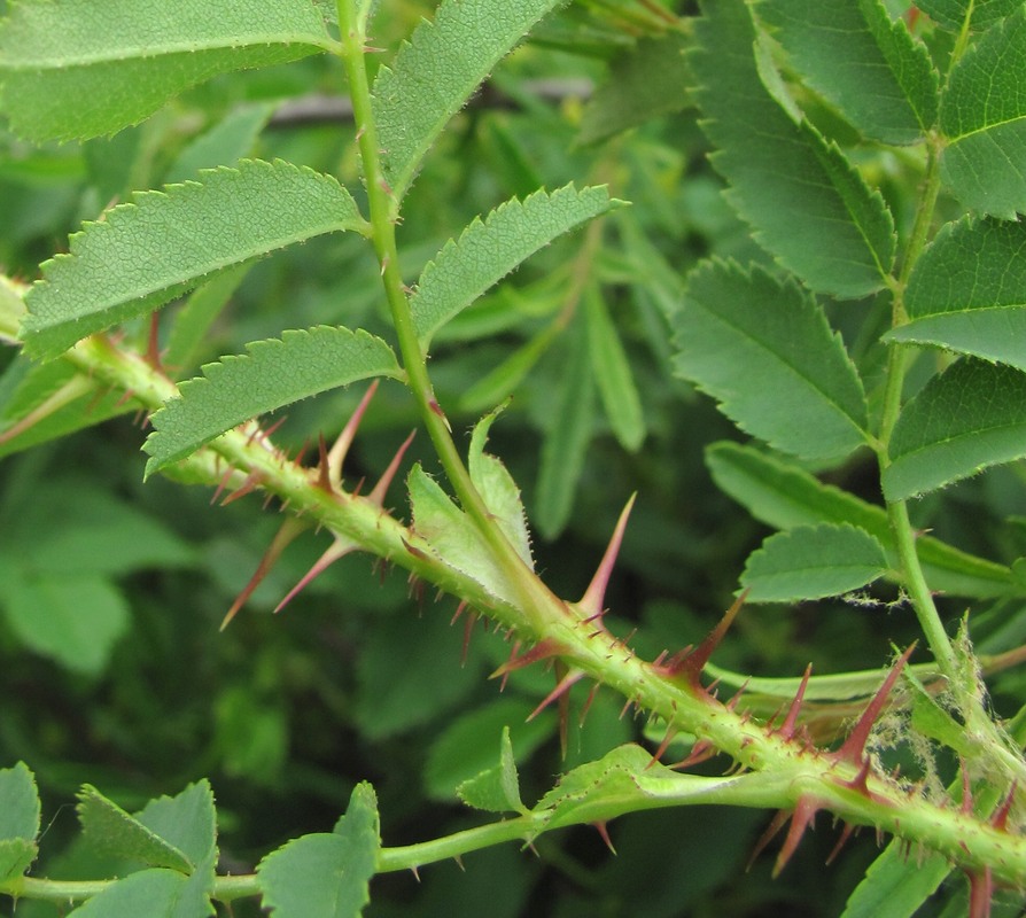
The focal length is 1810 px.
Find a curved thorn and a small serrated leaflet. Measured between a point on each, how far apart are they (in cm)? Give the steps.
Curved thorn: pixel (348, 438), depth: about 11.8 cm
Small serrated leaflet: pixel (178, 244), depth: about 10.0 cm
Difference in the image plane: about 1.3 cm
Depth difference = 11.8 - 10.0 = 1.8 cm
Straight-line distance = sqrt(difference in the image plane^2 + depth difference^2) = sqrt(1.3^2 + 1.8^2) = 2.2 cm
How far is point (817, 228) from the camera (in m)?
0.120
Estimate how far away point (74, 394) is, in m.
0.121
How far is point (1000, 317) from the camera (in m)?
0.111
